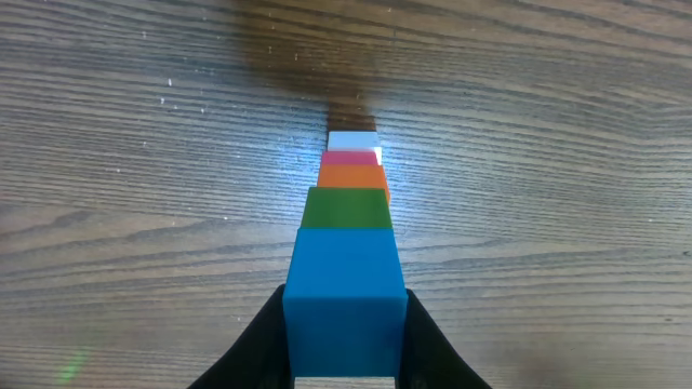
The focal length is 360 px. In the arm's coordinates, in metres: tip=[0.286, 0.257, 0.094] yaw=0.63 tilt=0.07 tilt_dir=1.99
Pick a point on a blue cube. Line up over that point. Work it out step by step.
Blue cube: pixel (345, 292)
Going straight down, the gripper lands at: (345, 306)
Error right in the image ≈ -0.001 m
Error up in the image ≈ 0.019 m
Image right, in the arm's axes = (cos(yaw), sin(yaw)) = (cos(0.63), sin(0.63)) = (0.808, 0.589)
Image up, in the arm's axes = (-sin(yaw), cos(yaw)) = (-0.589, 0.808)
Move = error right × image right + error up × image up = -0.001 × (0.808, 0.589) + 0.019 × (-0.589, 0.808) = (-0.012, 0.015) m
New position = tip + move = (0.286, 0.257) + (-0.012, 0.015) = (0.274, 0.272) m
Length of the move = √((-0.012)² + 0.015²) = 0.019 m
Lined up to begin with (within 0.02 m)? 0.019 < 0.02, so yes
